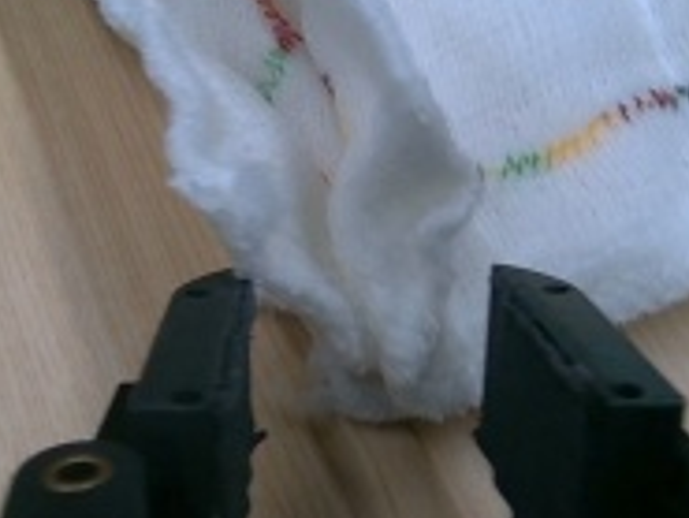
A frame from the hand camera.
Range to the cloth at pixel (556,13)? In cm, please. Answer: 13.3 cm.
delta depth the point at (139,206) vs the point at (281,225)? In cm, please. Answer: 3.7 cm.
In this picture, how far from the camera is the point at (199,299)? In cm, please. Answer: 8.9 cm.
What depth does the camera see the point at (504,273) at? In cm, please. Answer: 9.2 cm.
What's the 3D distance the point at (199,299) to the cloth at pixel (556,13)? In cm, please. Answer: 8.0 cm.
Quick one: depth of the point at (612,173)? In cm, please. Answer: 12.4 cm.
